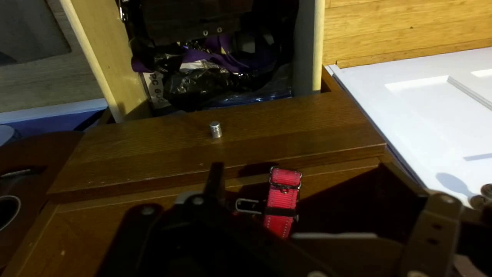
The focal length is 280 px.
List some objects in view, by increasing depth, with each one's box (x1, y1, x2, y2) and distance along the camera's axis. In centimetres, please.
- red dog collar: [264, 167, 302, 239], 25.6 cm
- small silver metal cylinder: [209, 121, 222, 138], 31.9 cm
- purple strap: [131, 56, 153, 73], 46.6 cm
- purple strap: [183, 34, 250, 72], 48.1 cm
- black plastic bag: [163, 62, 292, 112], 48.5 cm
- white door: [329, 47, 492, 207], 104.2 cm

